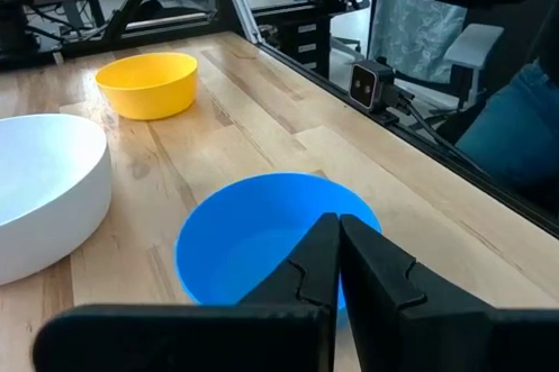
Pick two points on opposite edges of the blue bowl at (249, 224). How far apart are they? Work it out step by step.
Physical span: about 12.0 cm
Opposite edges: (178, 271), (344, 187)
Span in the image = sqrt((344 - 178)^2 + (271 - 187)^2) = 186 px
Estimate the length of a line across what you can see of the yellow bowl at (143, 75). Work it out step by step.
Physical span: about 10.4 cm
Opposite edges: (102, 89), (195, 84)
Span in the image = sqrt((195 - 102)^2 + (89 - 84)^2) = 93 px
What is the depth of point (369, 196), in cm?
32.5
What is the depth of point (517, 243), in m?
0.278
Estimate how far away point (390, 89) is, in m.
0.417
